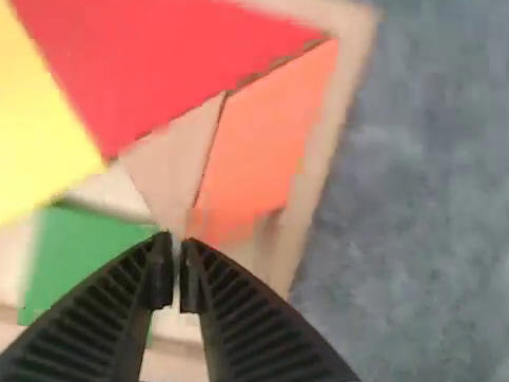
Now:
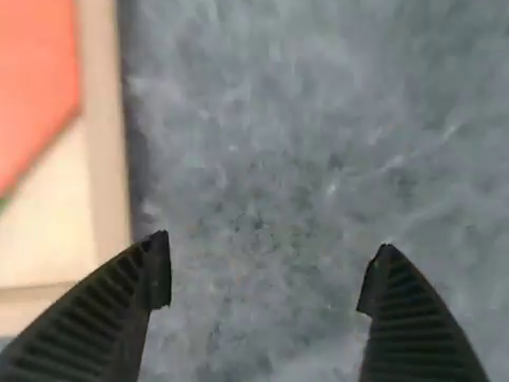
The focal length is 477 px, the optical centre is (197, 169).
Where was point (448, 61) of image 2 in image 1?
out of view
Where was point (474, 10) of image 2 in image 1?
out of view
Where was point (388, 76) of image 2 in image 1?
out of view
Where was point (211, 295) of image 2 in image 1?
[378, 331]
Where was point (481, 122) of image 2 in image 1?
out of view
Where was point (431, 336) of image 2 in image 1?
on the gripper
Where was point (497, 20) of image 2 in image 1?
out of view
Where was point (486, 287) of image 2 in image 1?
out of view
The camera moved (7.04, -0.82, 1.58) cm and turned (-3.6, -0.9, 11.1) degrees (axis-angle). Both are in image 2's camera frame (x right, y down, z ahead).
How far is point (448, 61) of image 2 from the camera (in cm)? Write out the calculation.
Same point in image 1: out of view, so can't triangulate
Estimated depth ≈ 15.2 cm
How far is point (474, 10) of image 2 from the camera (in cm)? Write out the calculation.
Same point in image 1: out of view, so can't triangulate
Estimated depth ≈ 15.0 cm
